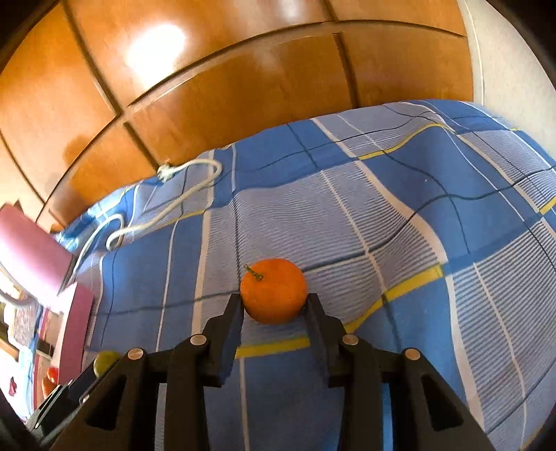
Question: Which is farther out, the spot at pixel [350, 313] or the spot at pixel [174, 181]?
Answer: spot at pixel [174, 181]

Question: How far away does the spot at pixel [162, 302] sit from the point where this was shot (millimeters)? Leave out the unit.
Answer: 168

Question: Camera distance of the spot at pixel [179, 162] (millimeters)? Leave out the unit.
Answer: 354

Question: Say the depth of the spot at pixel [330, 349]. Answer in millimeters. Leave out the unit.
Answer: 74

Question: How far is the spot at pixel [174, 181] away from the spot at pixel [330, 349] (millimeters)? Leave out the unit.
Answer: 310

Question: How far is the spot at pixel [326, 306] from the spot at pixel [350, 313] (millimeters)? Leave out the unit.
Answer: 15

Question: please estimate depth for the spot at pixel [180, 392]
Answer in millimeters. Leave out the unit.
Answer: 49

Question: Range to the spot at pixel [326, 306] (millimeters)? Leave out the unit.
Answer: 122

